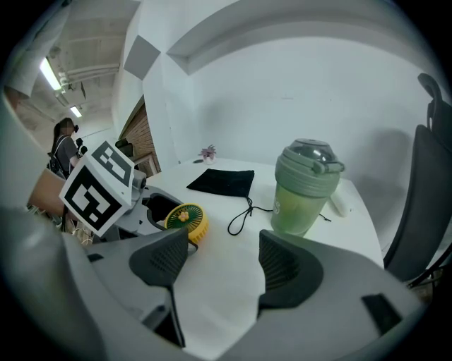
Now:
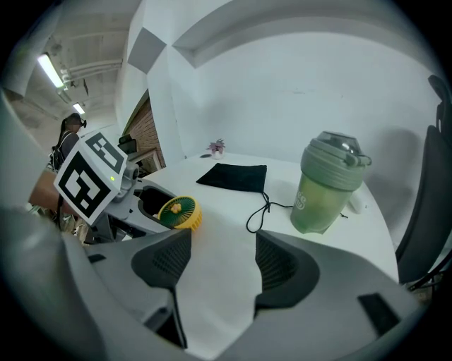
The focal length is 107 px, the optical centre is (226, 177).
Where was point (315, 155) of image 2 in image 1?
[284, 164]
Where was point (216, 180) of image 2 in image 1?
[205, 186]
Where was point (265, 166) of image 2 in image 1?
[252, 171]
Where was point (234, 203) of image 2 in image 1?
[220, 207]
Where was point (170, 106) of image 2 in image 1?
[164, 113]
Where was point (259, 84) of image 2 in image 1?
[249, 91]
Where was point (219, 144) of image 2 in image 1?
[211, 151]
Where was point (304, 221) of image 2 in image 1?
[281, 225]
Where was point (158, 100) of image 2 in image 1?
[153, 106]
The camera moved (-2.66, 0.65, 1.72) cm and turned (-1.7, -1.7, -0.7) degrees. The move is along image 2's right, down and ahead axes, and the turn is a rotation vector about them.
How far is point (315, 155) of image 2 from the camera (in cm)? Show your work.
Same point in image 1: (284, 164)
Lens distortion: too large to triangulate
Estimated depth: about 10.0 cm
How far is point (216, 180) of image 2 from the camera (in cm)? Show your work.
Same point in image 1: (205, 186)
Lens distortion: small
With the camera's turn undone = (205, 186) rotated by (1.7, 1.7, 0.7) degrees = (208, 183)
Shift in x = 208 - 216 = -8 px, too small to triangulate
Estimated depth: about 31.8 cm
